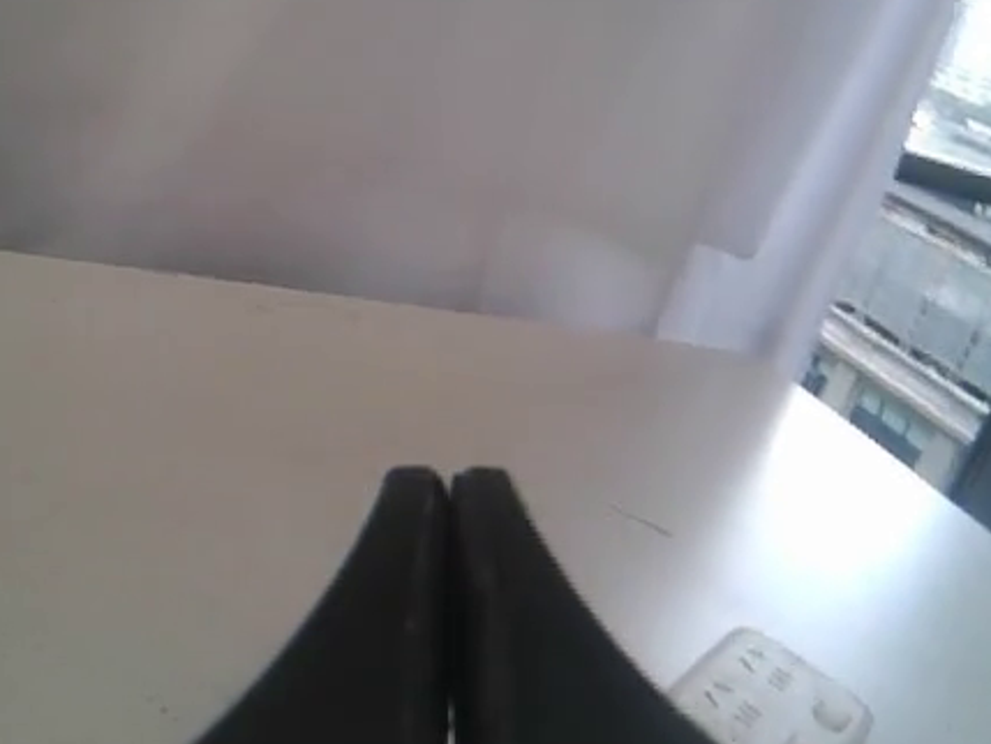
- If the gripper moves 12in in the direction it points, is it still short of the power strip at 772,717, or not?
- no
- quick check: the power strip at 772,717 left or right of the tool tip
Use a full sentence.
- The power strip at 772,717 is positioned to the gripper's right.
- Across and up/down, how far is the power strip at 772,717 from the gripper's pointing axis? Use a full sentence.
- To line the gripper up with the power strip at 772,717 in its own frame, it should move 5.1in right and 10.0in down.
